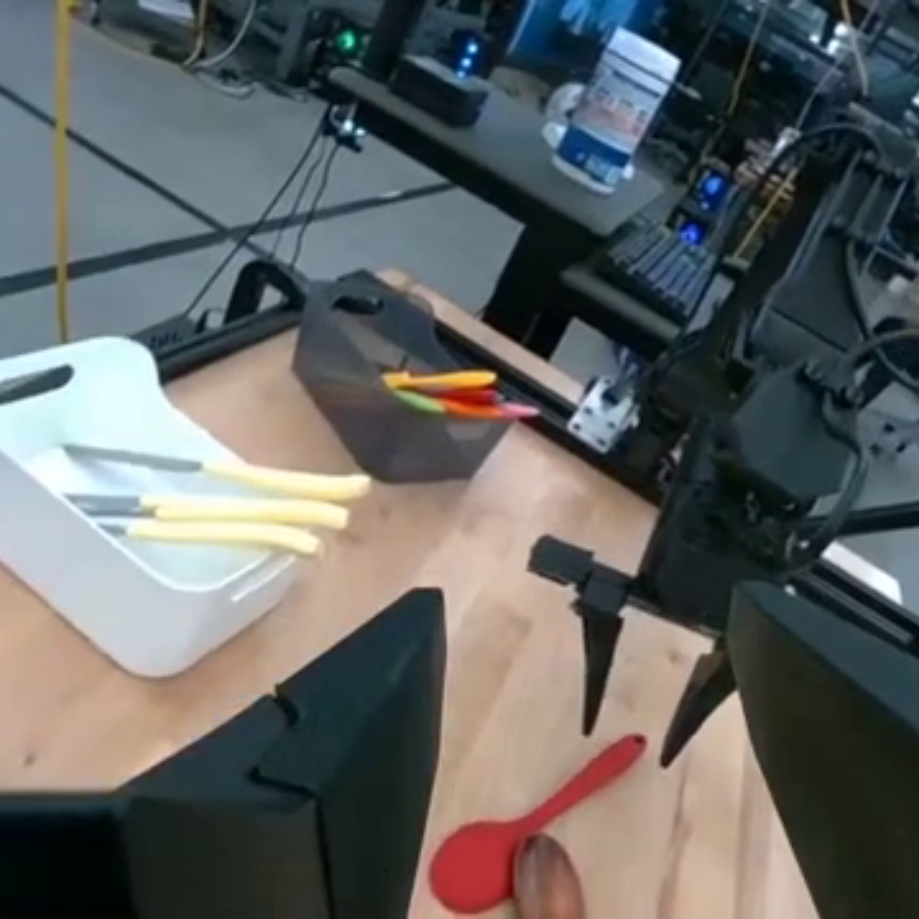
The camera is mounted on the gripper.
Question: Measured only along the gripper's pointing direction, how far away from the fingertips is the brown wooden spoon?
A. 24.8 centimetres
B. 12.0 centimetres
Answer: A

Question: From the gripper's perspective, how far above or below its aim is the brown wooden spoon?
A. up: 30.5 centimetres
B. down: 30.5 centimetres
Answer: B

